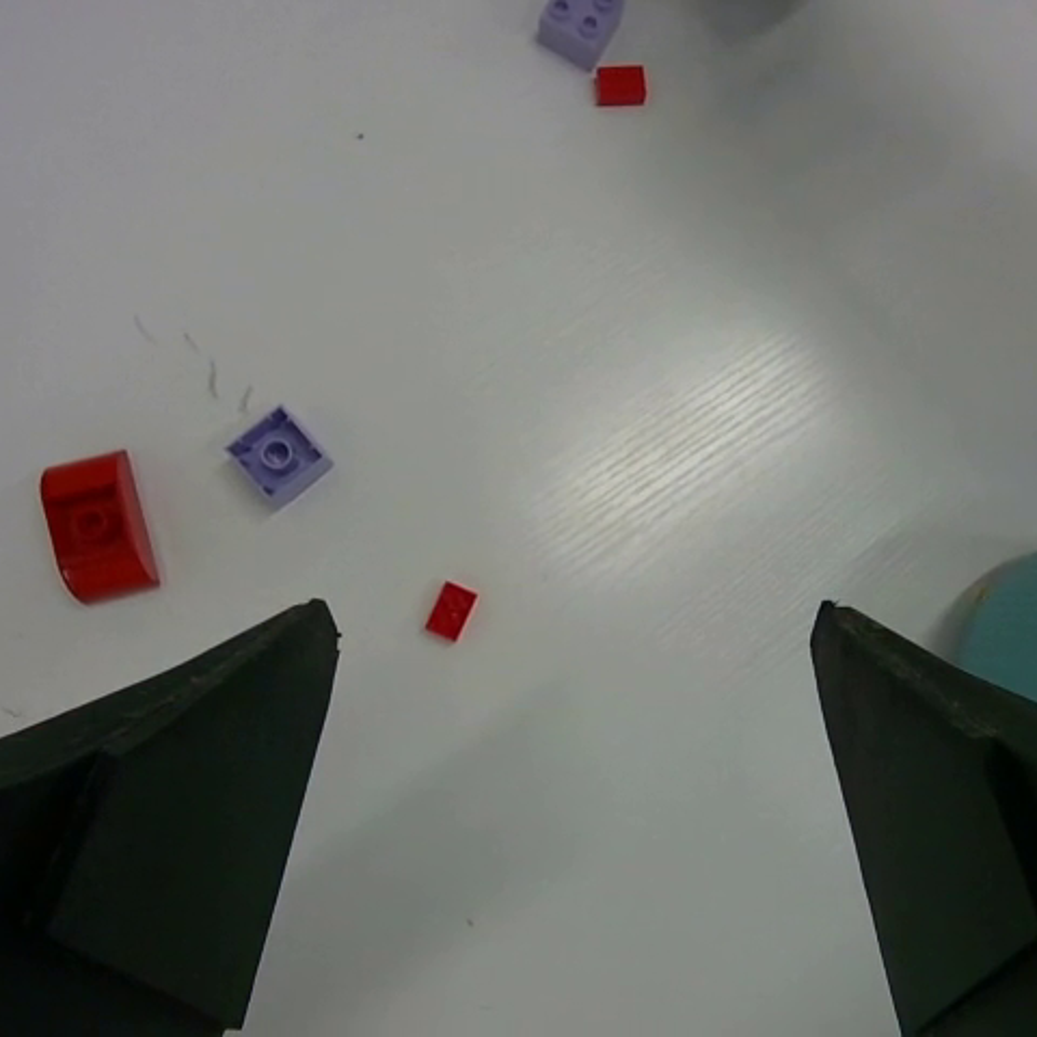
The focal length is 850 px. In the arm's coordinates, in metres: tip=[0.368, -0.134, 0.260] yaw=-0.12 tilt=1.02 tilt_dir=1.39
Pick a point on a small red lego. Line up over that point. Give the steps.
Small red lego: at (452, 612)
Where the gripper would land: (535, 638)
Gap right in the picture ≈ -0.038 m
Gap up in the picture ≈ 0.012 m
Picture right, in the arm's axes = (cos(yaw), sin(yaw)) = (cos(-0.12), sin(-0.12)) = (0.993, -0.120)
Picture up, in the arm's axes = (-sin(yaw), cos(yaw)) = (0.120, 0.993)
Move = gap right × picture right + gap up × picture up = -0.038 × (0.993, -0.120) + 0.012 × (0.120, 0.993) = (-0.036, 0.016) m
Target = tip + move = (0.368, -0.134) + (-0.036, 0.016) = (0.332, -0.118) m
Distance to move = √((-0.036)² + 0.016²) = 0.039 m
Lined up already (within 0.02 m)? 0.039 ≥ 0.02, so no
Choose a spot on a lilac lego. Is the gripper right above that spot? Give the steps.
Lilac lego: at (281, 454)
Where the gripper would land: (535, 638)
Gap right in the picture ≈ -0.115 m
Gap up in the picture ≈ 0.082 m
Picture right, in the arm's axes = (cos(yaw), sin(yaw)) = (cos(-0.12), sin(-0.12)) = (0.993, -0.120)
Picture up, in the arm's axes = (-sin(yaw), cos(yaw)) = (0.120, 0.993)
Move = gap right × picture right + gap up × picture up = -0.115 × (0.993, -0.120) + 0.082 × (0.120, 0.993) = (-0.104, 0.095) m
Target = tip + move = (0.368, -0.134) + (-0.104, 0.095) = (0.264, -0.039) m
Distance to move = √((-0.104)² + 0.095²) = 0.141 m
Lined up (within 0.02 m)? 0.141 ≥ 0.02, so no
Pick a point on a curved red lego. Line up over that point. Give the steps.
Curved red lego: at (100, 526)
Where the gripper would land: (535, 638)
Gap right in the picture ≈ -0.187 m
Gap up in the picture ≈ 0.048 m
Picture right, in the arm's axes = (cos(yaw), sin(yaw)) = (cos(-0.12), sin(-0.12)) = (0.993, -0.120)
Picture up, in the arm's axes = (-sin(yaw), cos(yaw)) = (0.120, 0.993)
Move = gap right × picture right + gap up × picture up = -0.187 × (0.993, -0.120) + 0.048 × (0.120, 0.993) = (-0.180, 0.070) m
Target = tip + move = (0.368, -0.134) + (-0.180, 0.070) = (0.188, -0.064) m
Distance to move = √((-0.180)² + 0.070²) = 0.193 m
Lined up already (within 0.02 m)? 0.193 ≥ 0.02, so no
